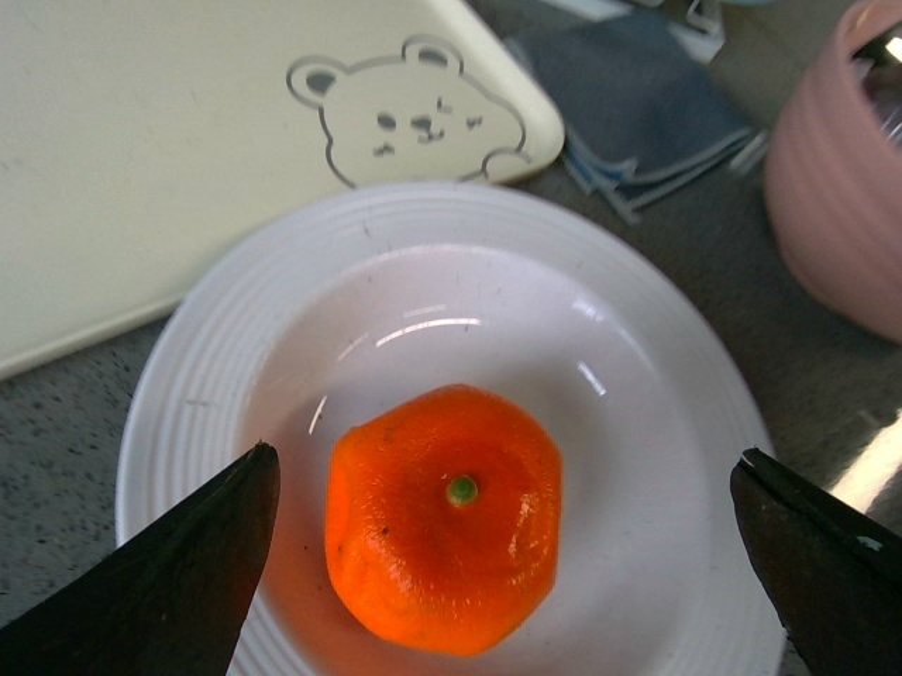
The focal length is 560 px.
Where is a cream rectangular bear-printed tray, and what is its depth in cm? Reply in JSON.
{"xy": [171, 141], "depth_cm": 23.7}
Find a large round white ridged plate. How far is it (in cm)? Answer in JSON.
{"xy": [185, 409], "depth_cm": 15.8}
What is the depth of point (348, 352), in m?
0.201
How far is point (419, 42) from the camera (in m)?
0.309
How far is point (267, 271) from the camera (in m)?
0.184
